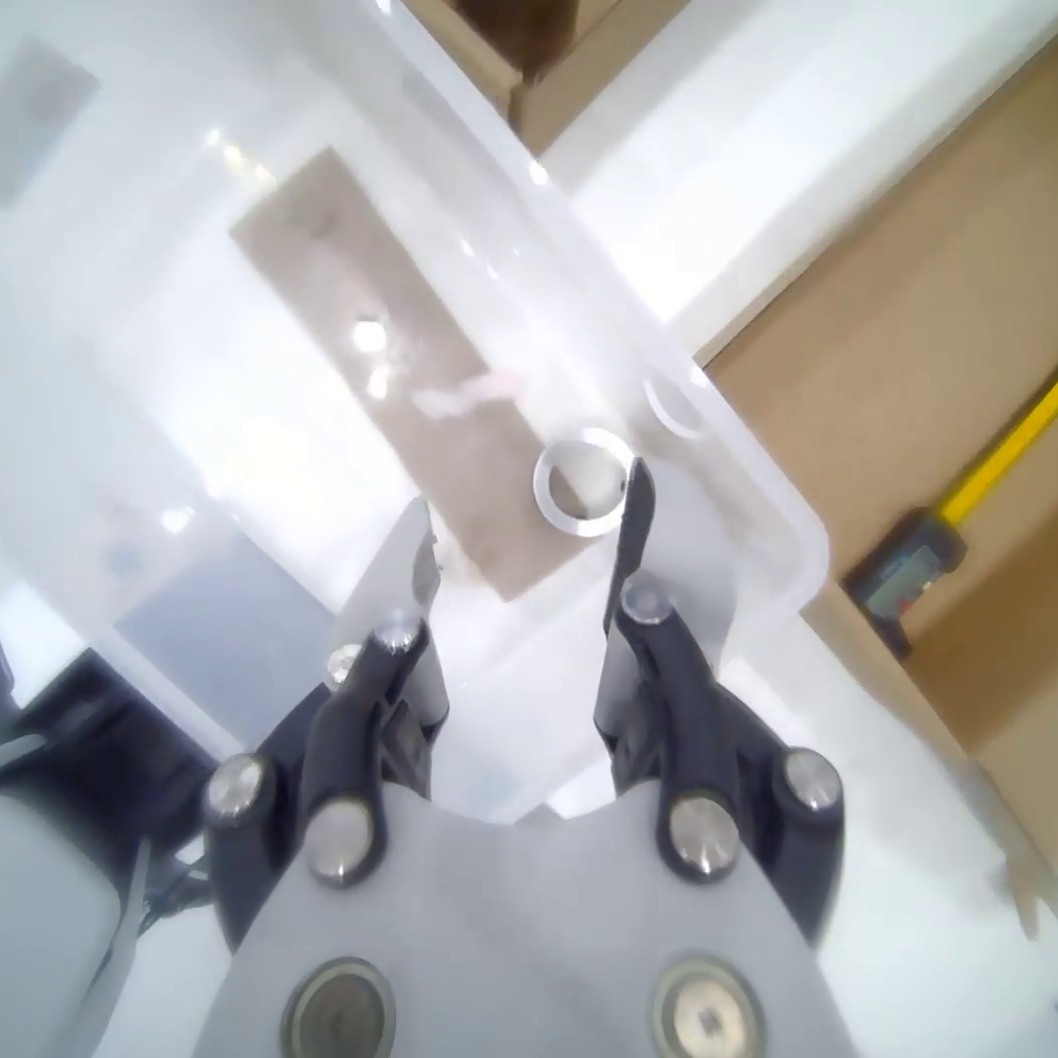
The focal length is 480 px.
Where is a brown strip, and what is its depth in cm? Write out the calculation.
Position in the image: (384, 299)
Endpoints: (279, 188), (555, 569)
Apparent size = √((555 - 279)² + (569 - 188)²) = 470 px
Real size ≈ 21.7 cm
Depth = focal length × real size / apparent size = 480 × 21.7 / 470 = 22.2 cm
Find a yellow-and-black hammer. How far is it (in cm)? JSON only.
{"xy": [1009, 451], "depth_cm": 22.9}
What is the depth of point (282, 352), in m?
0.222
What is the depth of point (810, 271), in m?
0.219
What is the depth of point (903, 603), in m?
0.236
